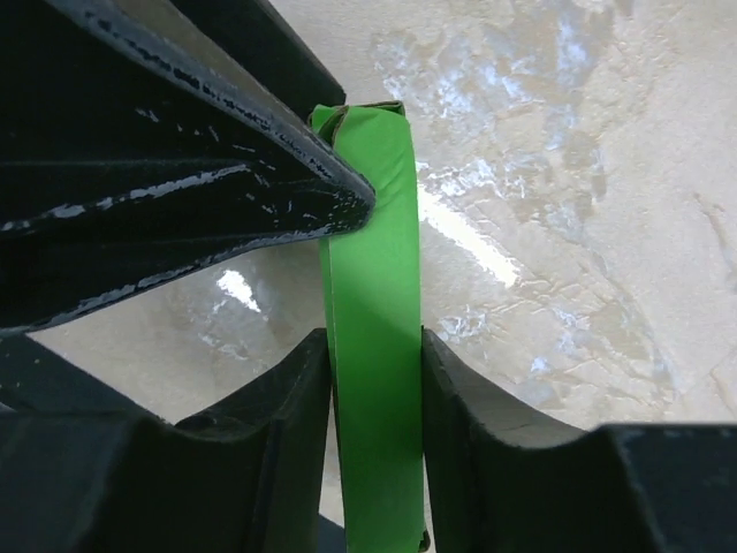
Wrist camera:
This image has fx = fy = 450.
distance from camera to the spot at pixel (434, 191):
20 centimeters
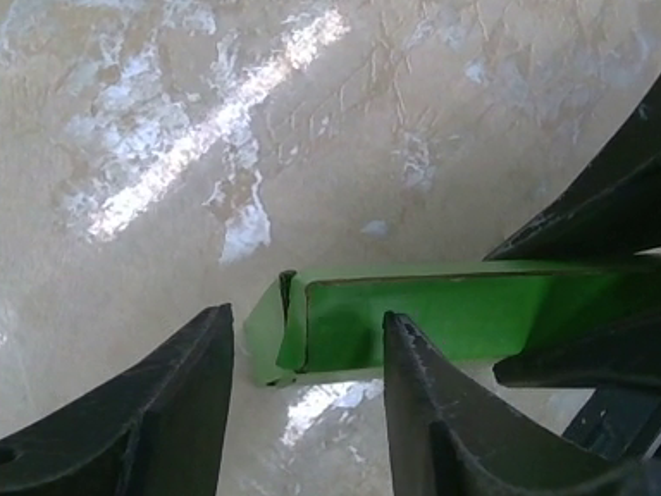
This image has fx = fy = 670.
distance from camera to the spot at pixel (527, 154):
27 centimeters
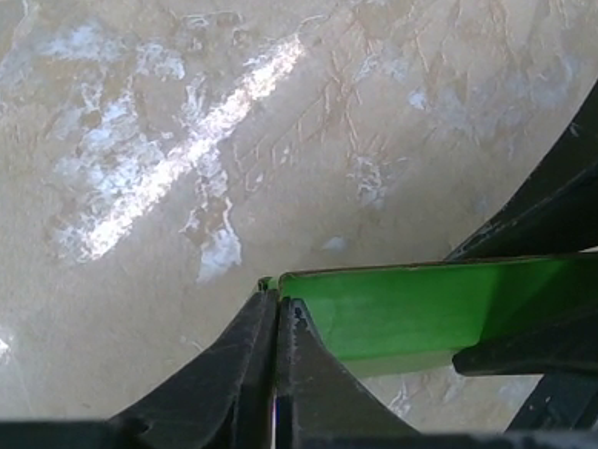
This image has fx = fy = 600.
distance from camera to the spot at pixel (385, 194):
26 centimeters
